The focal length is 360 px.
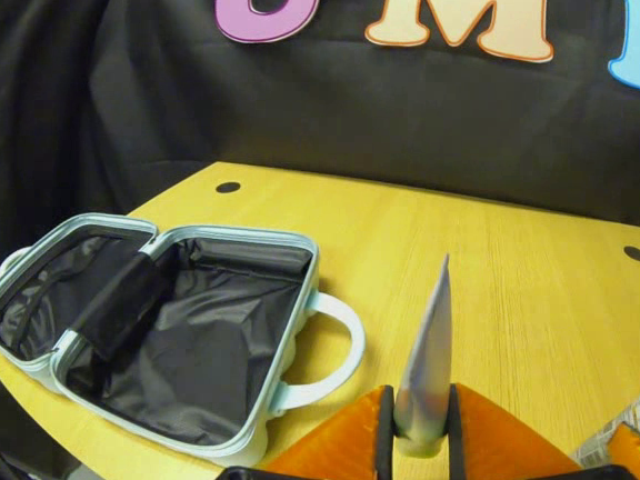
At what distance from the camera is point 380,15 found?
0.517 metres

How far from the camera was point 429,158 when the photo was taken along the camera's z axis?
0.668 metres

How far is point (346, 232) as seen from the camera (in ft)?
1.838

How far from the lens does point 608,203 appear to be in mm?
571

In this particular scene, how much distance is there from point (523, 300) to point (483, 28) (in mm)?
522

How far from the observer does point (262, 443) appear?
9.54 inches

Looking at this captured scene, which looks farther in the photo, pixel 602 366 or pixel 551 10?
pixel 551 10

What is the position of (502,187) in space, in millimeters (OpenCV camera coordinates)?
(366, -125, 644)

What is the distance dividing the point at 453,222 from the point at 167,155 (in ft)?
2.518

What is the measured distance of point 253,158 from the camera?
32.11 inches

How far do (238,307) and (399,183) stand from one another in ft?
1.540

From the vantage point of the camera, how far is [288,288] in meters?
0.434

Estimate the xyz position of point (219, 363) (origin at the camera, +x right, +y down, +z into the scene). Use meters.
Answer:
(-0.112, 0.142, 0.343)

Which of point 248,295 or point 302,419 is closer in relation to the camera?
point 302,419

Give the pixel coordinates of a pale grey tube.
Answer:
(431,345)

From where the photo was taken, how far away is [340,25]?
55.3 centimetres

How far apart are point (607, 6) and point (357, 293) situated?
0.704 meters

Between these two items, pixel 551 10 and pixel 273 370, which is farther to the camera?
pixel 551 10

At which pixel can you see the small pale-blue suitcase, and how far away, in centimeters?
[248, 438], 22.3 centimeters
